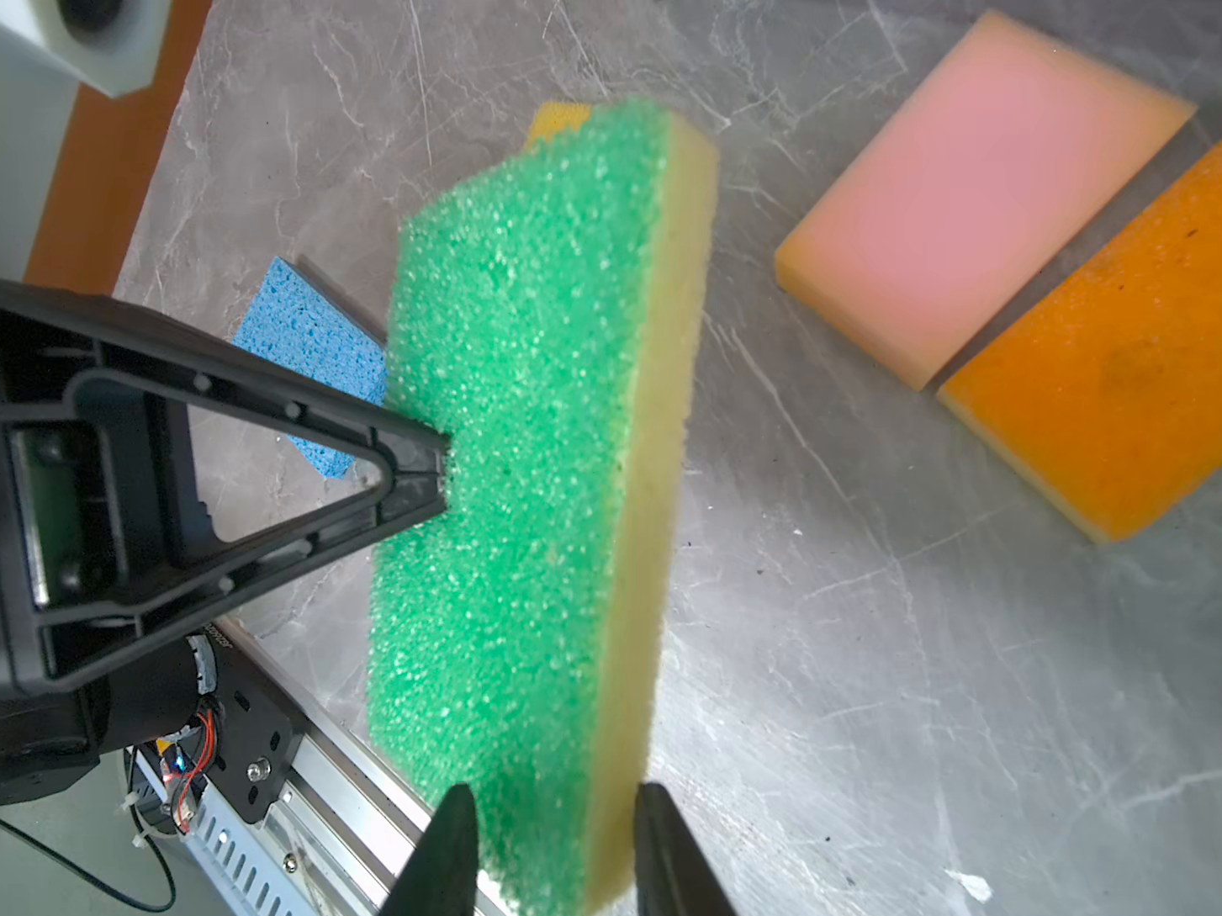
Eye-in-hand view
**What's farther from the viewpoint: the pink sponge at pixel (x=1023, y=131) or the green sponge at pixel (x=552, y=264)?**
The pink sponge is deeper.

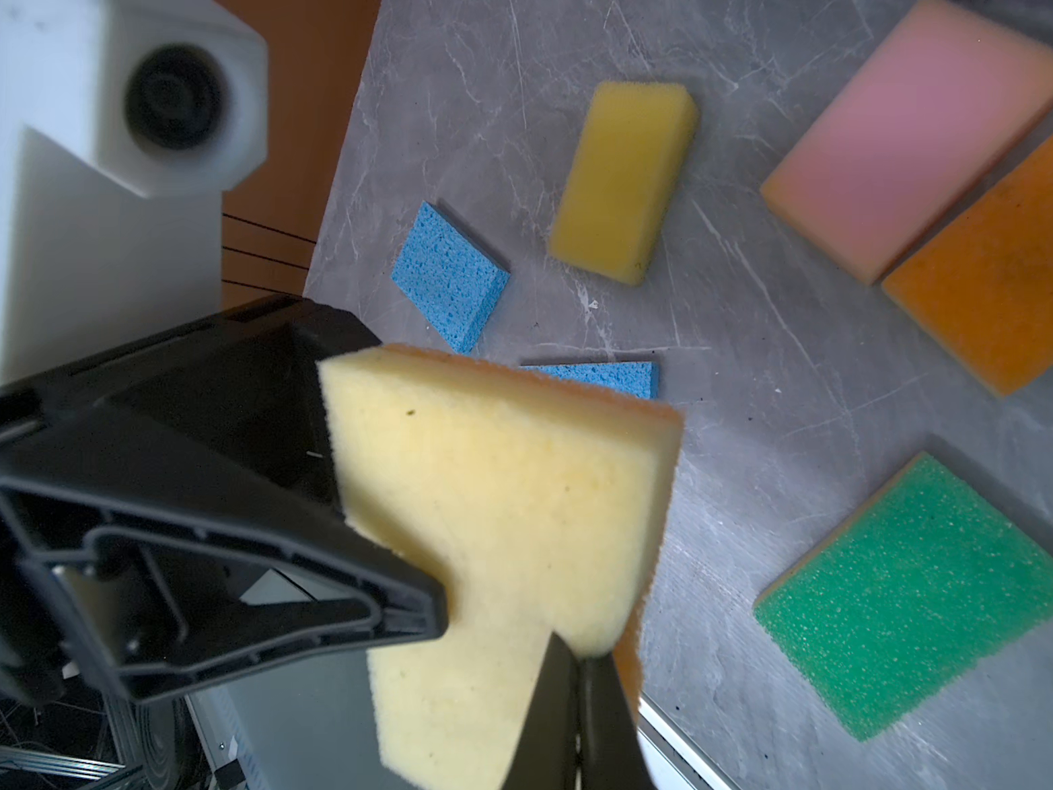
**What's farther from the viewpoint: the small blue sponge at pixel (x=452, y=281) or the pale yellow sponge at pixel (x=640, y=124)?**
The small blue sponge is deeper.

